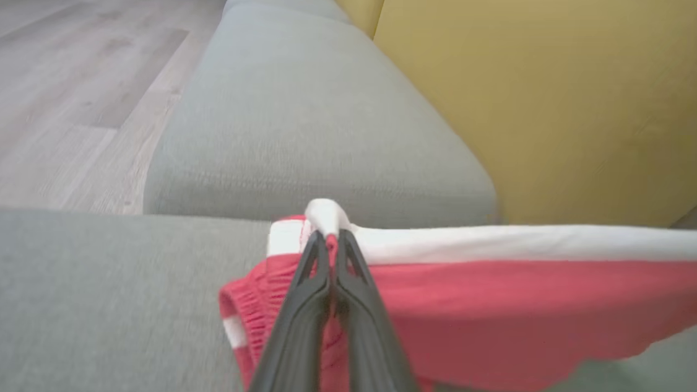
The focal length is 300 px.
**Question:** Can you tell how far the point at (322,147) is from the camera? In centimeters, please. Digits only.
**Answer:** 44.9

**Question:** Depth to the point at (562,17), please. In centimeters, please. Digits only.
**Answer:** 52.6

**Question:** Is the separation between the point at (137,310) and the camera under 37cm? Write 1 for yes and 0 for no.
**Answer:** 1

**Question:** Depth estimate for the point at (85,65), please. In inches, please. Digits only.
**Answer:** 47.3

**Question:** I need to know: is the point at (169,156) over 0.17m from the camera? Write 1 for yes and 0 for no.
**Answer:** 1

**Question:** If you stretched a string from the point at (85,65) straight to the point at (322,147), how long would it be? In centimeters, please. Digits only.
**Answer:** 139.1

